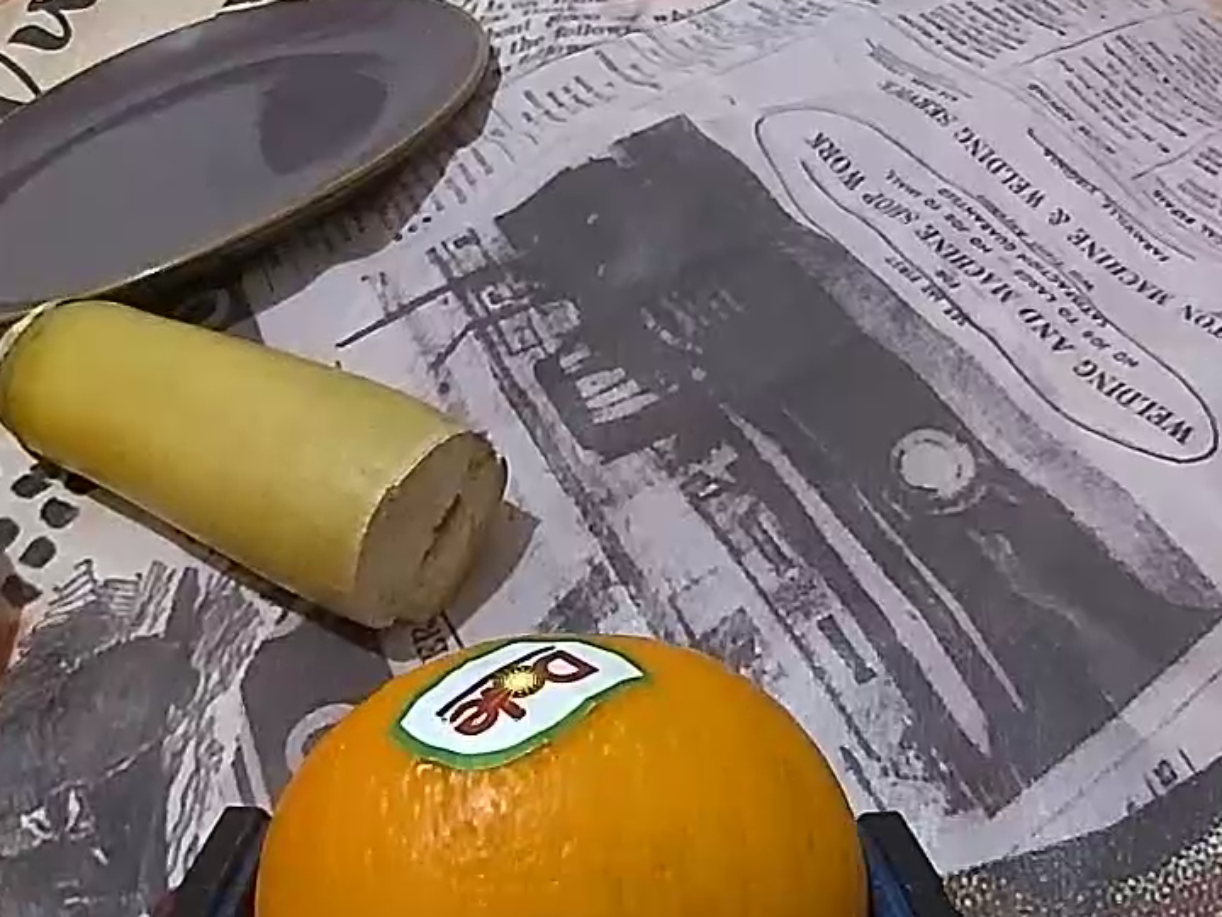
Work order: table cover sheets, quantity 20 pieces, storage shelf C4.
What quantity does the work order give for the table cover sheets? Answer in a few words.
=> 20 pieces
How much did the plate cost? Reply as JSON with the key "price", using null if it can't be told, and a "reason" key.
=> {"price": null, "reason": "The photo does not show what the plate cost."}
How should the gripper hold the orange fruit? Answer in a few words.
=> Gently but firmly, without squeezing hard
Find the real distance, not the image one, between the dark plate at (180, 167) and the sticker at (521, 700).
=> About 25.9 centimeters.
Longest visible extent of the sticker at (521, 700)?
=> About 2.0 centimeters.
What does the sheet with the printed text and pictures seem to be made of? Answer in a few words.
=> Paper, like newsprint
